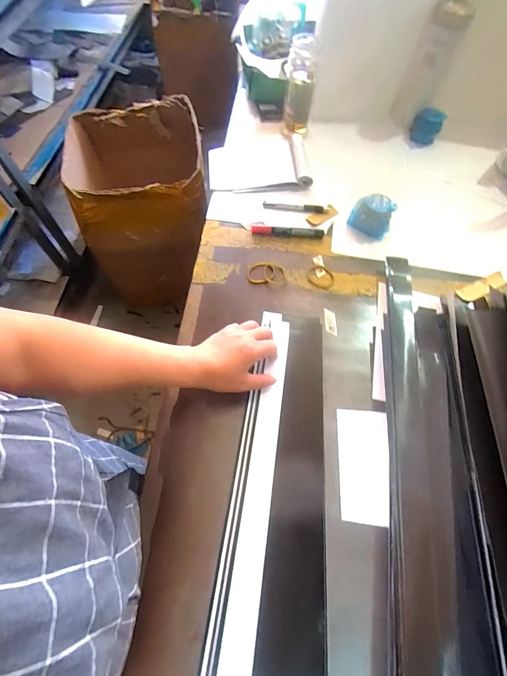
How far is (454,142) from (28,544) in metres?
0.961

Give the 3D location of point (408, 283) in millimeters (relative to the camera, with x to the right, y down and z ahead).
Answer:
(265, -93, 555)

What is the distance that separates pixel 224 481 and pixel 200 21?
8.595 feet

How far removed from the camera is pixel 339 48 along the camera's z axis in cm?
62.8

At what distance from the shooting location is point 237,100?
0.870 meters

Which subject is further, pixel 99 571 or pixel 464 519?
pixel 464 519

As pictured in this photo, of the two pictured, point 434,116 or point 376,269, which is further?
point 434,116

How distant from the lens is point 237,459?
46.3 cm

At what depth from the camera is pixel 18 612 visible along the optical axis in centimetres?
15.9

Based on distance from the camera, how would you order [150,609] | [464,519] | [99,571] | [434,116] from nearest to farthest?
[99,571]
[150,609]
[464,519]
[434,116]

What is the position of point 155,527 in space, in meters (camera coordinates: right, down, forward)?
(-0.129, 0.251, 0.429)

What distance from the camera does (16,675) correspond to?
154 mm

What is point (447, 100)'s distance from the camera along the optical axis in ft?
2.235

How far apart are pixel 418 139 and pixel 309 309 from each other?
524 millimetres

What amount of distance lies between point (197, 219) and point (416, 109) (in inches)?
28.42

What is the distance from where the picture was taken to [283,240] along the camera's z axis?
0.626 meters

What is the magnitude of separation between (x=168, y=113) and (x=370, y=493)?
1497mm

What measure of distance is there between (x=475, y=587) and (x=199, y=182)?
1.213 metres

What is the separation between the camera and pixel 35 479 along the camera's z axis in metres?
0.193

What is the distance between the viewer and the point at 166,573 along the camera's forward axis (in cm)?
40.4

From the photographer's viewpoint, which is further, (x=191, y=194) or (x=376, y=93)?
(x=191, y=194)

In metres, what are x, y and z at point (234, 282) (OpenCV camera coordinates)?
(-0.035, -0.101, 0.591)

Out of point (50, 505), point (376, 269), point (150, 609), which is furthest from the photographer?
point (376, 269)
